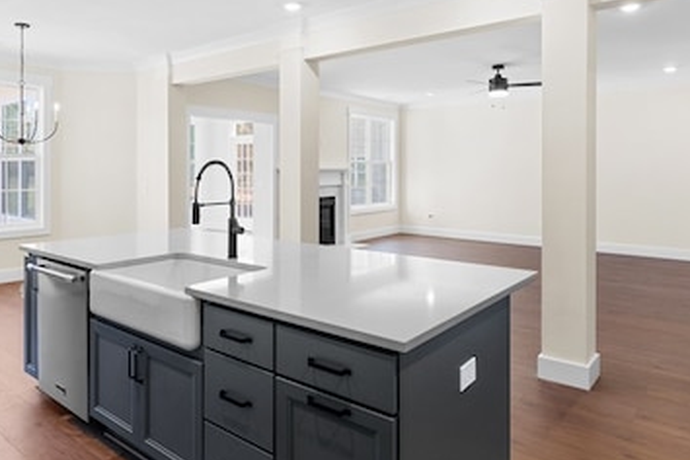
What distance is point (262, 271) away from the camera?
243cm

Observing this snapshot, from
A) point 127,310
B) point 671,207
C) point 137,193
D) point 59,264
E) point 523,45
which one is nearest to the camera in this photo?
point 127,310

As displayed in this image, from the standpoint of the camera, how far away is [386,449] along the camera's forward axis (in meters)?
1.63

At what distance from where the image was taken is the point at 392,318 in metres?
1.74

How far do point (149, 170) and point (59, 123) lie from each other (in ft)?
3.96

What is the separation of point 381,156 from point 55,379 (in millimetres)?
8304

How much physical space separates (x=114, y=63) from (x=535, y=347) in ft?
18.1

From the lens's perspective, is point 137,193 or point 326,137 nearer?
point 137,193

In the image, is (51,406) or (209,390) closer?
(209,390)

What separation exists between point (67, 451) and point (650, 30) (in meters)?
5.61

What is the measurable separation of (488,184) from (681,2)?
567 centimetres

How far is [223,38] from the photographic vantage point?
5.16m

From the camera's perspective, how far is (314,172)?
16.1 feet

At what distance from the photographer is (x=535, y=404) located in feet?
11.0

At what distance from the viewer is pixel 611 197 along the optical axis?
8661mm

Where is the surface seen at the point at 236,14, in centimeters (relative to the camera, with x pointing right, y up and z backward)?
(-94, 185, -441)

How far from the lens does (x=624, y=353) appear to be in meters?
4.24

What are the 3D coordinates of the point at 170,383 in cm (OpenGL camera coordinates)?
(-73, -62, -228)

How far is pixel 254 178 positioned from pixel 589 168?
546 cm

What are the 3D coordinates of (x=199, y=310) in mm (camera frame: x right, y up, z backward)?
(-566, -302, -2097)

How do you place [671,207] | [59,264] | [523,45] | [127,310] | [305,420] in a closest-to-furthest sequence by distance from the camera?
[305,420]
[127,310]
[59,264]
[523,45]
[671,207]

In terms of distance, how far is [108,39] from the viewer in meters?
5.18

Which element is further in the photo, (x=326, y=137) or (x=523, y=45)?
(x=326, y=137)
